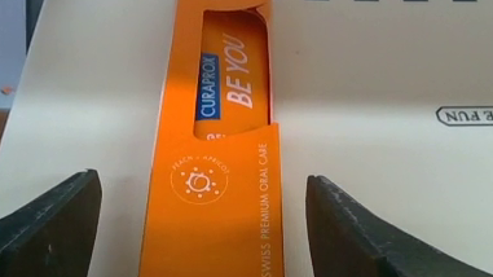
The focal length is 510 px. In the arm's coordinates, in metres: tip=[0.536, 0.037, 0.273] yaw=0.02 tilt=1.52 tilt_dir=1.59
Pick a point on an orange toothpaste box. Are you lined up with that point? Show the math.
Orange toothpaste box: pixel (211, 275)
Where the gripper would land if lowered vertically: (201, 187)
Gap right in the picture: about 0.003 m
Gap up in the picture: about -0.029 m
Picture right, in the arm's axes = (cos(yaw), sin(yaw)) = (cos(0.02), sin(0.02)) = (1.000, 0.020)
Picture up, in the arm's axes = (-sin(yaw), cos(yaw)) = (-0.020, 1.000)
Move = gap right * picture right + gap up * picture up = 0.003 * (1.000, 0.020) + (-0.029) * (-0.020, 1.000) = (0.004, -0.029) m
Target = tip + move = (0.536, 0.037) + (0.004, -0.029) = (0.540, 0.008) m
Distance to move = sqrt(0.004^2 + (-0.029)^2) = 0.029 m
Lined up (within 0.02 m)? 0.029 >= 0.02, so no
